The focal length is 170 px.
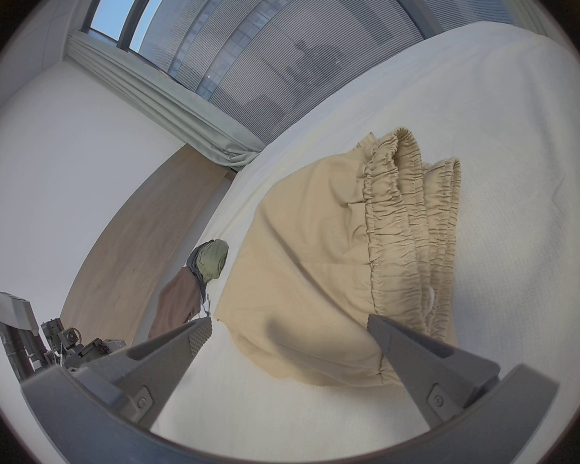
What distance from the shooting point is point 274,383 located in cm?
12.0

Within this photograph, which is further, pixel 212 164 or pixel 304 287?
pixel 212 164

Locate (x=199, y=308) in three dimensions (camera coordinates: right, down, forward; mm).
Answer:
(-205, 171, 332)

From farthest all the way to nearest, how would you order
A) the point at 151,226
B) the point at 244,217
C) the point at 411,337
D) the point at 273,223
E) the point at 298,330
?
the point at 151,226
the point at 244,217
the point at 273,223
the point at 298,330
the point at 411,337

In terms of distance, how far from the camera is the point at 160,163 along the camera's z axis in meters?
0.906

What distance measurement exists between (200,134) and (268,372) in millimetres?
1311

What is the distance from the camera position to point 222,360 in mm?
188

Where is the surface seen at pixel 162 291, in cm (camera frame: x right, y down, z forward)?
(-39.6, 18.3, 42.7)

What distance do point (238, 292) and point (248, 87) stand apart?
125.8 cm

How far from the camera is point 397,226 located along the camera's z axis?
8.4 centimetres

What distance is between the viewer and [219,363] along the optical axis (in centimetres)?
18.9

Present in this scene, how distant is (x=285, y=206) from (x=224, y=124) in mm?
1105

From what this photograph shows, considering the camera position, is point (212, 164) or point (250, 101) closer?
point (250, 101)

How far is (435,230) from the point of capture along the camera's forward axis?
0.077 meters

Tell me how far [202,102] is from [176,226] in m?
0.815

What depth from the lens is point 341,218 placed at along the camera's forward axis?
136 mm

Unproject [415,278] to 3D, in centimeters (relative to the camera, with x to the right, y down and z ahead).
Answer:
(6.7, 2.4, 7.5)

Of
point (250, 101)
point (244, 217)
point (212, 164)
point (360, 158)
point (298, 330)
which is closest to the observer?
point (298, 330)

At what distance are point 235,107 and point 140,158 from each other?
733 millimetres

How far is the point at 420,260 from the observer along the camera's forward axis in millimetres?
76

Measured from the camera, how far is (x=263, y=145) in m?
1.122

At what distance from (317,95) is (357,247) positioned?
45.93 inches

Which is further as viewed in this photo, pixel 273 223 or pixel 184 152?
pixel 184 152
